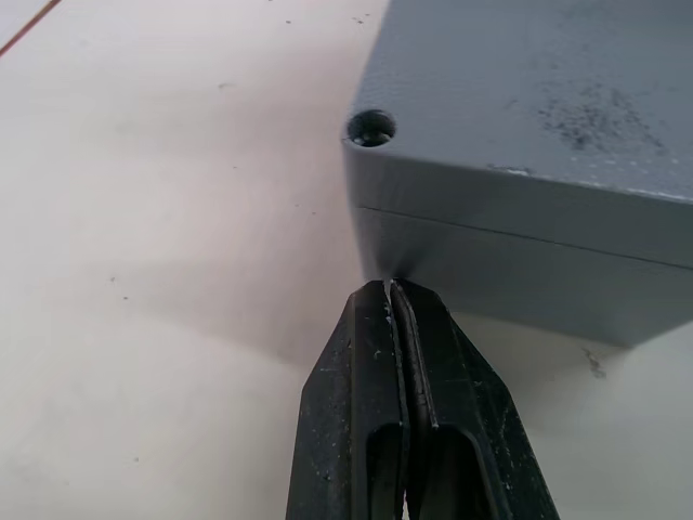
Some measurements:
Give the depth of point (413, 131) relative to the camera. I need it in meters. 0.064 m.
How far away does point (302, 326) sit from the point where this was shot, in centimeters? 10.8 cm, roughly.
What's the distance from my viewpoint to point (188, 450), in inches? Roughly 3.8 in from the viewpoint.
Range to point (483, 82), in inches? It's about 2.7 in away.
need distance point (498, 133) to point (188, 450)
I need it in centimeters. About 9.3 cm apart.
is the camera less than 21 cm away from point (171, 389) Yes
